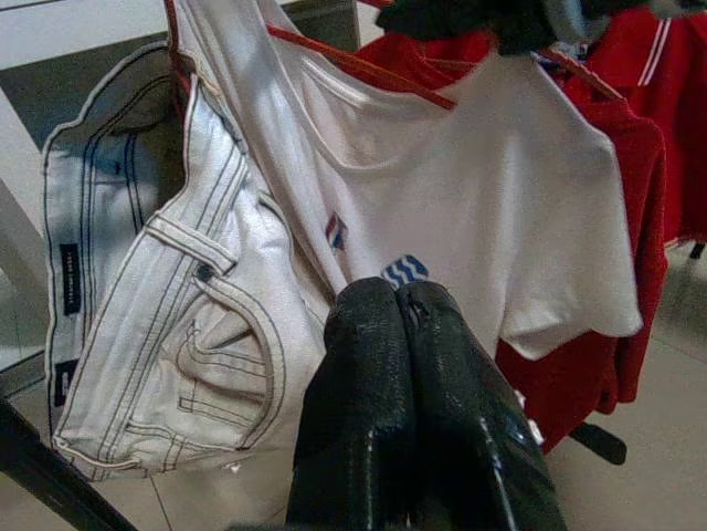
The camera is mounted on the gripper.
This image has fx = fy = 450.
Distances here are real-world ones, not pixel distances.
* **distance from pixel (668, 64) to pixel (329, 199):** 38 centimetres
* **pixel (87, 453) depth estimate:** 22 centimetres
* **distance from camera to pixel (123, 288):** 21 centimetres
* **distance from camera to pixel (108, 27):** 60 centimetres
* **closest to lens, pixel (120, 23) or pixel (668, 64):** pixel (668, 64)
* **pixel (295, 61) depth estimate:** 33 centimetres
